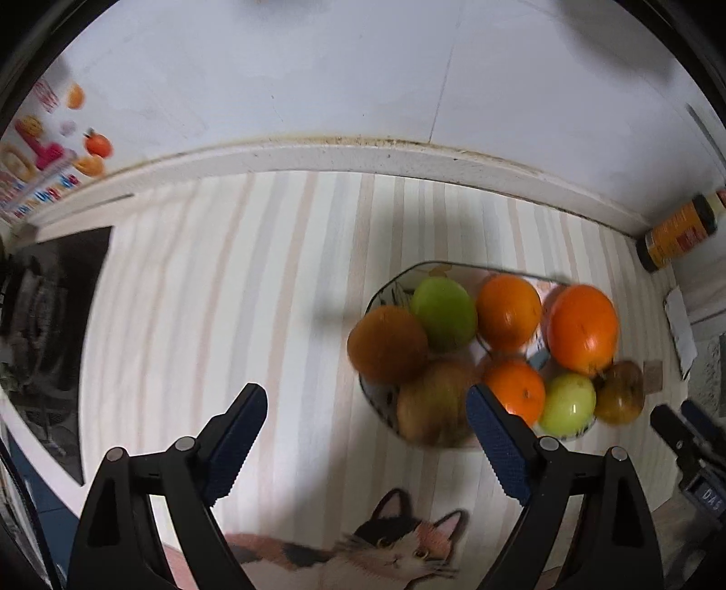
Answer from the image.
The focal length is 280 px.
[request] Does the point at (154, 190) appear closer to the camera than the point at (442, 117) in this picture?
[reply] No.
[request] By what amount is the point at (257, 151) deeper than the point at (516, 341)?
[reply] Depth difference is 62mm.
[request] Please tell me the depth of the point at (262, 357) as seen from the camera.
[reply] The depth is 238mm.
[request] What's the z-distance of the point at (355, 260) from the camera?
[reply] Close to 265mm.
